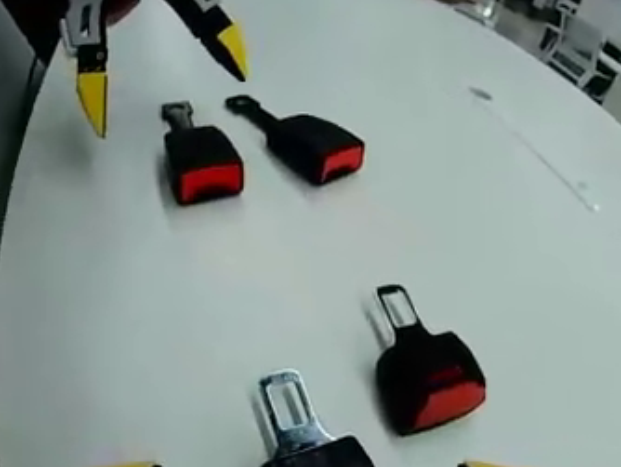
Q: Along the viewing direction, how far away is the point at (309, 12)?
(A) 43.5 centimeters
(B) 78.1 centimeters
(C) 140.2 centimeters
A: B
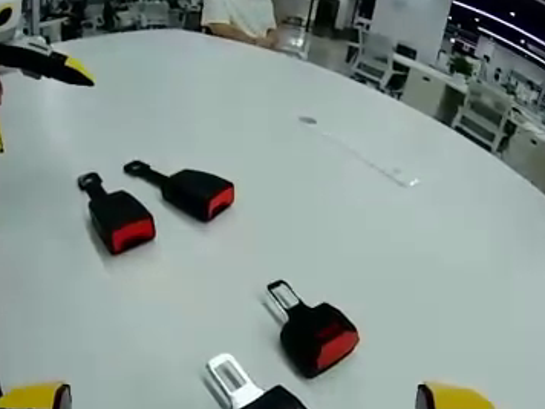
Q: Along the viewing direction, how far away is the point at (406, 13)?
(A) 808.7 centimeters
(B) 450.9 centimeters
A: B
